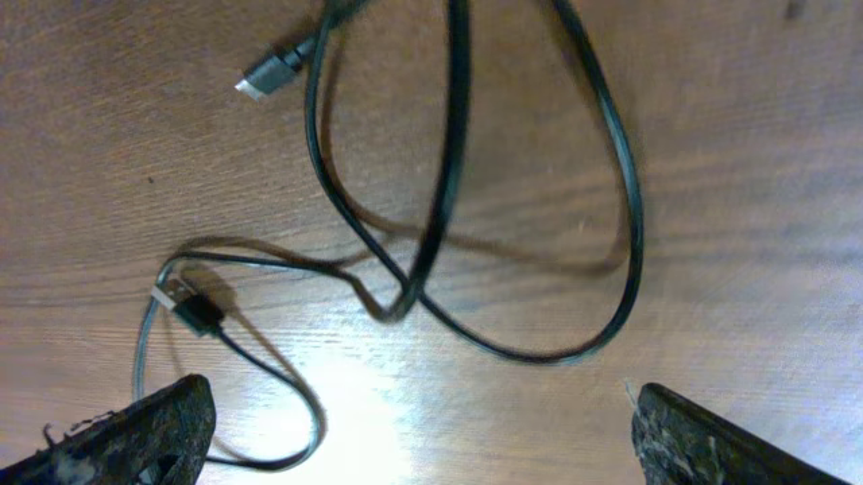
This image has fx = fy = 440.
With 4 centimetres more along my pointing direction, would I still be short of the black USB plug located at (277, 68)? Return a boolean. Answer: true
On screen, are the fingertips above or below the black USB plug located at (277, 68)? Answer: below
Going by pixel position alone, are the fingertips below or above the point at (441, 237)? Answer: below
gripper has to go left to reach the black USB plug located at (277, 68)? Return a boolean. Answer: true
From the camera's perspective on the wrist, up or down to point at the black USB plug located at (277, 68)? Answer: up
